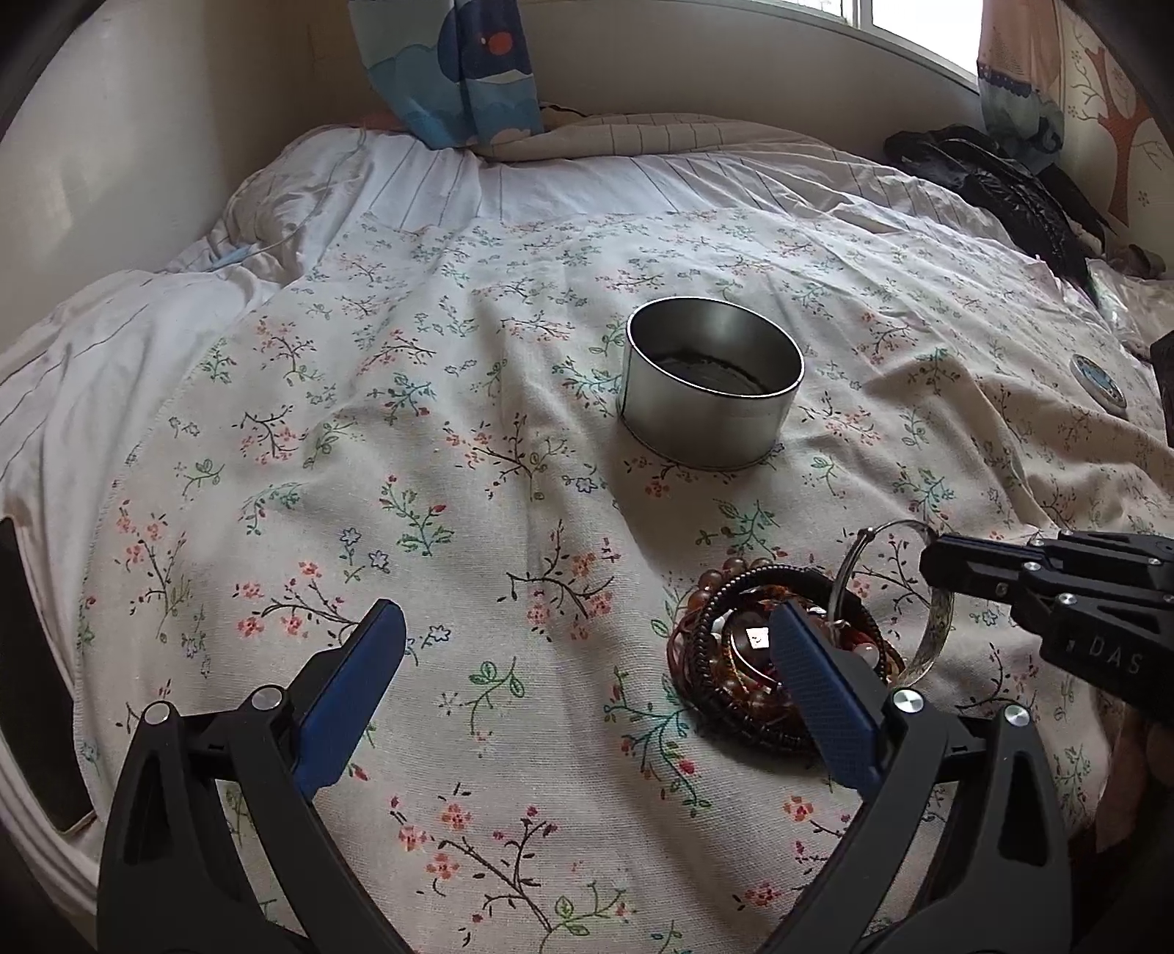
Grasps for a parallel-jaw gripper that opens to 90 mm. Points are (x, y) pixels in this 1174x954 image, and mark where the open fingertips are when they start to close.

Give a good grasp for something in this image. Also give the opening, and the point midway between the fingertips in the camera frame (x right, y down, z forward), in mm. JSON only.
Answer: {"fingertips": [[819, 550], [862, 591]], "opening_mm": 28, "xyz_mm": [114, 41, 175]}

